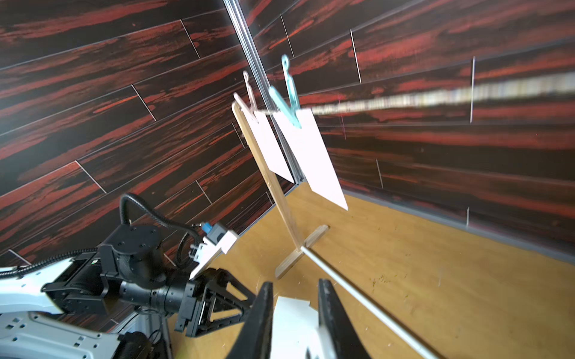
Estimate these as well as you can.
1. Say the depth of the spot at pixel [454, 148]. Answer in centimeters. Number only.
45.5
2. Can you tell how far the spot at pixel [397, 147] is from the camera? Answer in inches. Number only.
22.0
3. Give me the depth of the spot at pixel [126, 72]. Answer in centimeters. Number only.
61.3
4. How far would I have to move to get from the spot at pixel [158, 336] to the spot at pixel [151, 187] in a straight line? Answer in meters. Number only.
0.429
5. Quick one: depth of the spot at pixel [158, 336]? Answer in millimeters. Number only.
594
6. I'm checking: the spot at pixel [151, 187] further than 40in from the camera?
Nope.
